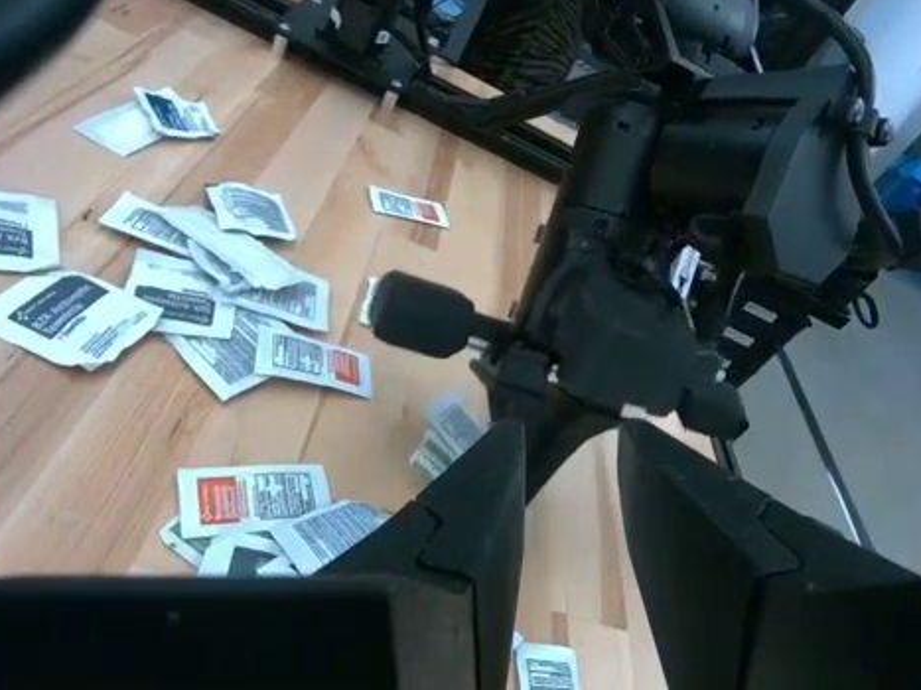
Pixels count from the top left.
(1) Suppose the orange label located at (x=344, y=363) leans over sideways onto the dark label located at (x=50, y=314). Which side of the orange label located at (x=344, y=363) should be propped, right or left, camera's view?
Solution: left
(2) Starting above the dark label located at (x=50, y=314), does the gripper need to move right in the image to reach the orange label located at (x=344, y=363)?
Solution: yes
